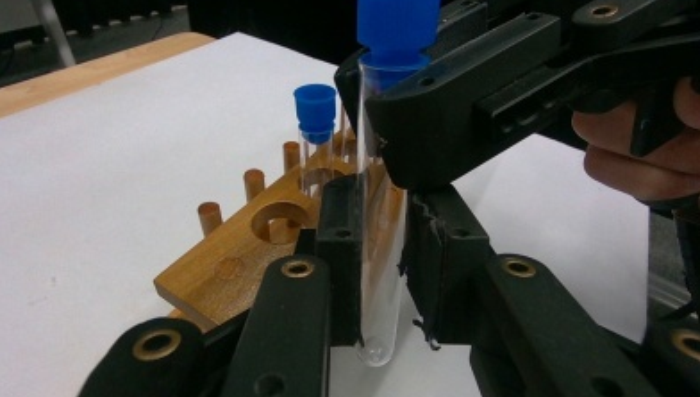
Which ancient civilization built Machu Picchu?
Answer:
Machu Picchu was built by the Inca.
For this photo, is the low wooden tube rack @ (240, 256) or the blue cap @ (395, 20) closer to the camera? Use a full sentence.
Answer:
In the comparison between the low wooden tube rack @ (240, 256) and the blue cap @ (395, 20), the closer to the camera is the blue cap.
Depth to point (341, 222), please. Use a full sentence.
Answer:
The z-distance from the camera to point (341, 222) is 8.3cm.
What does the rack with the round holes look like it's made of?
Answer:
It looks like it's made of wood.
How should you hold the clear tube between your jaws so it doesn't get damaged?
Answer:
I should grip it gently but steadily and keep it upright, since it could crack or slip if squeezed too hard or tilted.
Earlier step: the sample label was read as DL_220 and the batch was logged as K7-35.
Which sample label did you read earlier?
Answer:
The sample label I read was DL_220.
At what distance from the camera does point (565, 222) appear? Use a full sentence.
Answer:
Point (565, 222) is at a depth of 29.7cm.
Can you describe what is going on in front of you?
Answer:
My black gripper jaws are around a clear tube with a blue cap, and another black gripper is reaching in near the top of it, with part of a hand visible at the right. Behind the tube is a wooden rack with pegs and round holes, holding another capped tube. Everything is over a white surface with a wooden edge showing at the far left.
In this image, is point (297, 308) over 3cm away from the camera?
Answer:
yes
